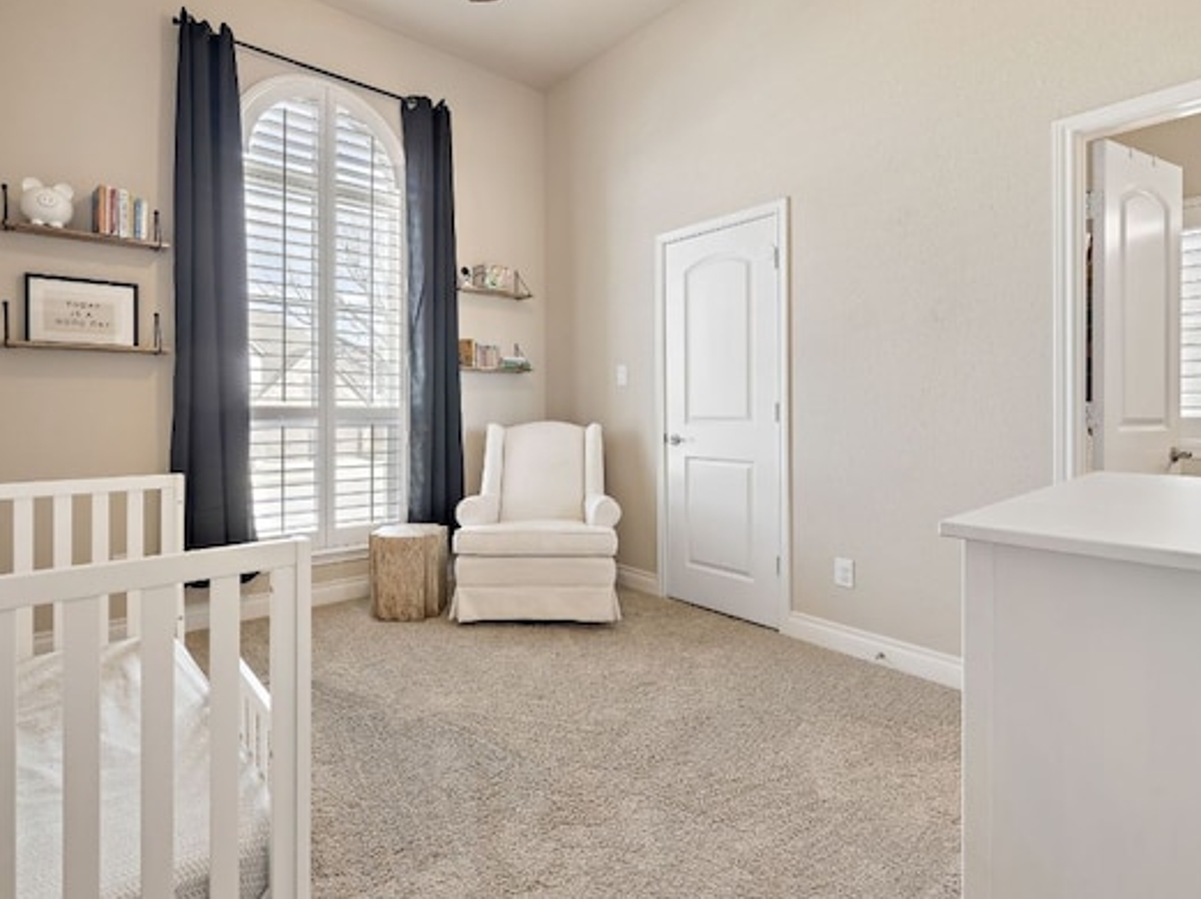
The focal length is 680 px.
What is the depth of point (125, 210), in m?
2.799
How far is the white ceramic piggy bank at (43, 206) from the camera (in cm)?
263.5
